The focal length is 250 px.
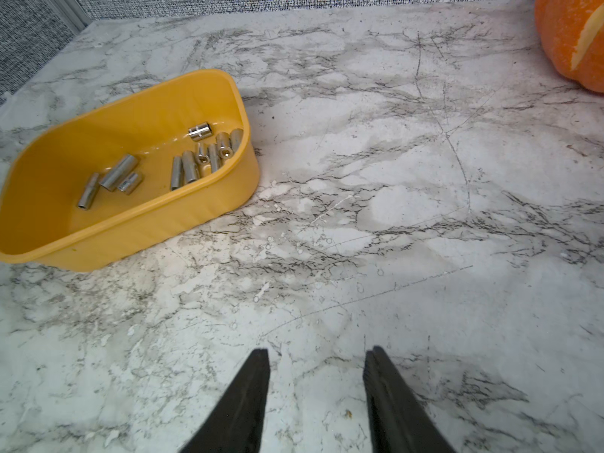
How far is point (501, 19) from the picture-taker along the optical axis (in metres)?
0.340

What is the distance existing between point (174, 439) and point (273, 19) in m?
0.572

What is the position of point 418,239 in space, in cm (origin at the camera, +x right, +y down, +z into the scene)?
(10.7, 1.1, 22.7)

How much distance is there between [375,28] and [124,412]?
0.534m

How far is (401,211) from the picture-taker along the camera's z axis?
24.3cm

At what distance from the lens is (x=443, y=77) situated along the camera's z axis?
1.029 ft

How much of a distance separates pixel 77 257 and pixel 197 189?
0.125 metres

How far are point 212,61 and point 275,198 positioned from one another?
30.9 cm

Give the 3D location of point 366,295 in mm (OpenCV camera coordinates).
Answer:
(55, 55, 215)

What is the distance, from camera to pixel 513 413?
16.2 centimetres

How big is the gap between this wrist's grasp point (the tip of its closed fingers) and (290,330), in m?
0.124

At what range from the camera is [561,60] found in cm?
24.0

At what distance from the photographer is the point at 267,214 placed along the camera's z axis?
27.1 cm

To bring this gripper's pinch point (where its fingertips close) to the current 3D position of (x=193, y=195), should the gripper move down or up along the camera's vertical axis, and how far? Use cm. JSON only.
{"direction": "up", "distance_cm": 7.3}

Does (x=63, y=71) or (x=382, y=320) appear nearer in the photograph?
(x=382, y=320)

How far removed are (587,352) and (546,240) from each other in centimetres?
8.0

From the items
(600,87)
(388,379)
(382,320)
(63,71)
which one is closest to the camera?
(388,379)

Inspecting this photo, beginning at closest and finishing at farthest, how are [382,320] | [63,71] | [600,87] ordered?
[382,320], [600,87], [63,71]

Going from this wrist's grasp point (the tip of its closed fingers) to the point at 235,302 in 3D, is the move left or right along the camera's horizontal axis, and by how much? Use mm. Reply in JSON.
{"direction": "left", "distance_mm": 66}

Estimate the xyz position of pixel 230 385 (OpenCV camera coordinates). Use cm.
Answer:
(-2.1, 4.3, 7.7)

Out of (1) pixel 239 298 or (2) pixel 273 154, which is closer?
(1) pixel 239 298

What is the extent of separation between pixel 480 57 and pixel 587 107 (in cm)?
13.1

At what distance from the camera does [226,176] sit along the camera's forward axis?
226 mm

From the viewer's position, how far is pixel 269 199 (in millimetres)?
280

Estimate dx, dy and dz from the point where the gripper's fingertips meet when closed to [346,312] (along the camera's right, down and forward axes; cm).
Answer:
(3.2, 1.9, 11.6)

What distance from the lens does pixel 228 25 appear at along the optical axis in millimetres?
484
